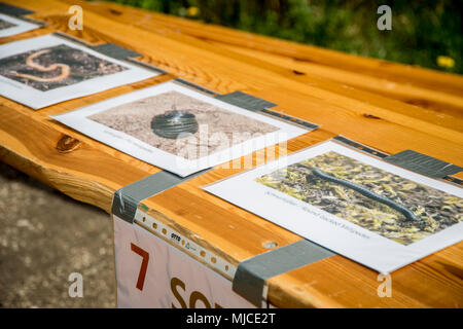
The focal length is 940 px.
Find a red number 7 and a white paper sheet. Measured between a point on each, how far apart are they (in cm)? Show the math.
Red number 7: at (142, 265), depth ≈ 117.0 cm
White paper sheet: at (168, 152), depth ≈ 118.9 cm
Gap across the image ≈ 14.4 cm
Depth gap = 118.9 - 117.0 = 1.9 cm
Distance = √(gap across the image² + depth gap²) = √(14.4² + 1.9²) = 14.5 cm
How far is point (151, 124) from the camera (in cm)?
125.6
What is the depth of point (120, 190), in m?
1.12
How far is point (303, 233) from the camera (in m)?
1.04
